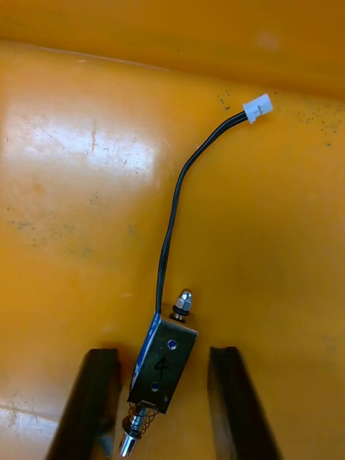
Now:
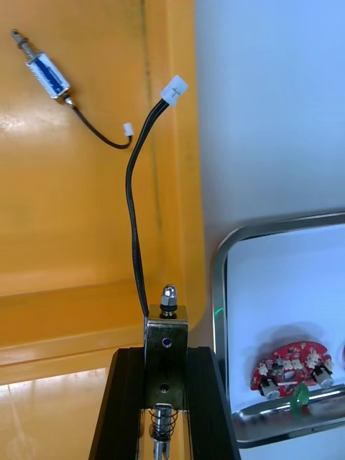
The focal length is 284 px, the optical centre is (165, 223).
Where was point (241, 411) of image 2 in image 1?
out of view
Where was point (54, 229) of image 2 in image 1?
out of view
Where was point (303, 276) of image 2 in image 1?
out of view
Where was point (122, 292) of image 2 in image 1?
out of view
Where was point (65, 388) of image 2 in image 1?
out of view
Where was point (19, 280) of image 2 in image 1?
out of view
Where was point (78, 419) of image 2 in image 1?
out of view
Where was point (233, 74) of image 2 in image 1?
out of view
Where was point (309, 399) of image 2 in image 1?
out of view
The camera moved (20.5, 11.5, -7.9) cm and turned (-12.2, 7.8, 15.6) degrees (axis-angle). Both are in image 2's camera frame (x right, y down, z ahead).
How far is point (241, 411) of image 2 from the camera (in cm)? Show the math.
Same point in image 1: out of view, so can't triangulate
Depth by eye ≈ 32.5 cm
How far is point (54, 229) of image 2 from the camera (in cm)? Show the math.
Same point in image 1: out of view, so can't triangulate
Depth by eye ≈ 23.8 cm
